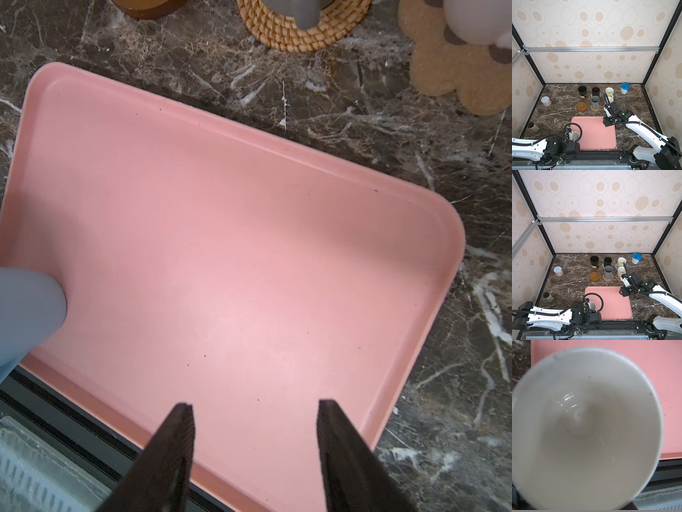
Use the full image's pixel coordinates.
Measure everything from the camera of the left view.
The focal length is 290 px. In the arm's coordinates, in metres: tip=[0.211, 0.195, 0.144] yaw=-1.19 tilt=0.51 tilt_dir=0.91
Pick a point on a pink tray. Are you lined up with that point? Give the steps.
Pink tray: pixel (223, 265)
Going straight down, the gripper lands at: (300, 318)
Gap right in the picture ≈ -0.062 m
Gap up in the picture ≈ 0.037 m
Picture right, in the arm's axes = (cos(yaw), sin(yaw)) = (cos(-1.19), sin(-1.19)) = (0.372, -0.928)
Picture up, in the arm's axes = (-sin(yaw), cos(yaw)) = (0.928, 0.372)
Move = gap right × picture right + gap up × picture up = -0.062 × (0.372, -0.928) + 0.037 × (0.928, 0.372) = (0.011, 0.071) m
Target = tip + move = (0.211, 0.195) + (0.011, 0.071) = (0.222, 0.266) m
Length of the move = √(0.011² + 0.071²) = 0.072 m
Lined up (within 0.02 m)? 0.072 ≥ 0.02, so no
